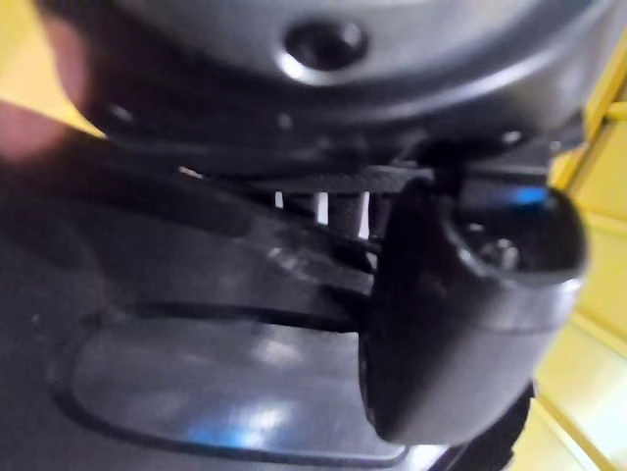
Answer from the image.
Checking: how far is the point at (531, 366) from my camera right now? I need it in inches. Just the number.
1.8
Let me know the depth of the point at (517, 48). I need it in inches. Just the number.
1.5
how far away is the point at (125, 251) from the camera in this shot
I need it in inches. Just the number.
2.9
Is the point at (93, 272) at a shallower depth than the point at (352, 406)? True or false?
true
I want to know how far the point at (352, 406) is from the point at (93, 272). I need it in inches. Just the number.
3.5
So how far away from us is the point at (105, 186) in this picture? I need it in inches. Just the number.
2.3
